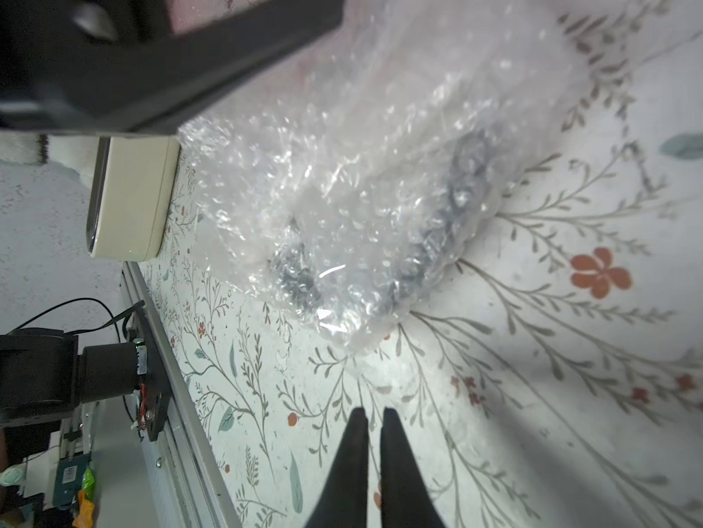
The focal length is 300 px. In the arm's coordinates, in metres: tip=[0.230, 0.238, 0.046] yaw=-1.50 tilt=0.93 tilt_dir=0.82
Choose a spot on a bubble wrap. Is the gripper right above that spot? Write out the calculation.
Bubble wrap: pixel (357, 158)
Spot straight below the gripper: (433, 402)
Error right in the picture ~ 0.001 m
Error up in the picture ~ 0.082 m
Picture right, in the arm's axes = (cos(yaw), sin(yaw)) = (cos(-1.50), sin(-1.50)) = (0.071, -0.997)
Picture up, in the arm's axes = (-sin(yaw), cos(yaw)) = (0.997, 0.071)
Move = error right * picture right + error up * picture up = 0.001 * (0.071, -0.997) + 0.082 * (0.997, 0.071) = (0.082, 0.005) m
Goal = tip + move = (0.230, 0.238) + (0.082, 0.005) = (0.312, 0.243) m
Distance to move = sqrt(0.082**2 + 0.005**2) = 0.082 m
Lined up (within 0.02 m)? 0.082 >= 0.02, so no
